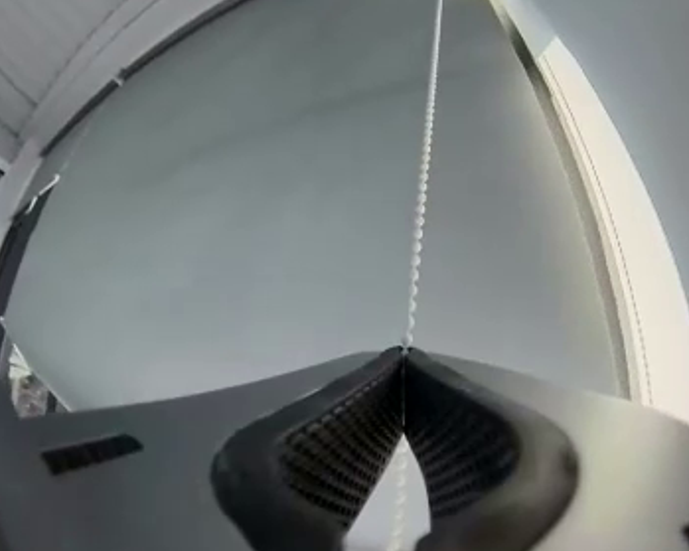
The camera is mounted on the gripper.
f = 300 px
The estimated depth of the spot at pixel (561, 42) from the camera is 17.7 centimeters.
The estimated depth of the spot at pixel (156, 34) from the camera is 109.0 centimeters.
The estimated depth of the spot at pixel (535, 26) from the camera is 22.5 centimeters.
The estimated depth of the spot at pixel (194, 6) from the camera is 94.8 centimeters.
